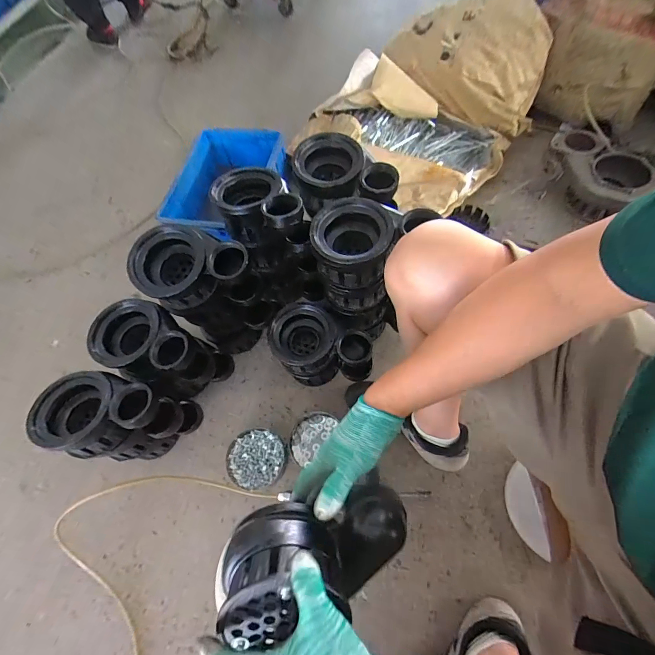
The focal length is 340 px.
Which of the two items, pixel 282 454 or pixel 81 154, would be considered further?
pixel 81 154

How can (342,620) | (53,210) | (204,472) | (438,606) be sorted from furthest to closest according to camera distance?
(53,210) → (204,472) → (438,606) → (342,620)

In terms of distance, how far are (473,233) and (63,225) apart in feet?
4.30

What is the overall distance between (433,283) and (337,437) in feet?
0.73

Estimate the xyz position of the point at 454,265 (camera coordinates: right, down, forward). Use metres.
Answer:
(0.160, -0.078, 0.427)

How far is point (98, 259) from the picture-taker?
110.6cm

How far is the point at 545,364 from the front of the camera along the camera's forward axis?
1.356ft

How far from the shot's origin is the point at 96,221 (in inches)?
44.79

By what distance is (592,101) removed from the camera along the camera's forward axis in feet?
3.36

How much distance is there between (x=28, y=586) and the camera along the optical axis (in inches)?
28.39

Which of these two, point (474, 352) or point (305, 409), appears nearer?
point (474, 352)

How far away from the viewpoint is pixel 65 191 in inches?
49.48

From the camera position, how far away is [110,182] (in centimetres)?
127.7

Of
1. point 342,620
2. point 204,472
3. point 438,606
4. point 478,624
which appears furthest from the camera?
point 204,472

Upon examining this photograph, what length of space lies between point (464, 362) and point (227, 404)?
0.65m

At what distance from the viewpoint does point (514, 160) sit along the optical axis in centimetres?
103.6

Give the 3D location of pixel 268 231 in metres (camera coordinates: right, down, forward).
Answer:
(-0.122, -0.197, 0.700)

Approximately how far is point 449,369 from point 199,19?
1.92 meters

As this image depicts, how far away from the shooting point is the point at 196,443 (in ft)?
2.70

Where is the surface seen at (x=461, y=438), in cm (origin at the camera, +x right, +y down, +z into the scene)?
(26.1, 21.6, 66.4)

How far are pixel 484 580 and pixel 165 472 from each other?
71.1 centimetres

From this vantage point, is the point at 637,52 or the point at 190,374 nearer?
the point at 190,374

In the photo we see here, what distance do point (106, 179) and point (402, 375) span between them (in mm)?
1413
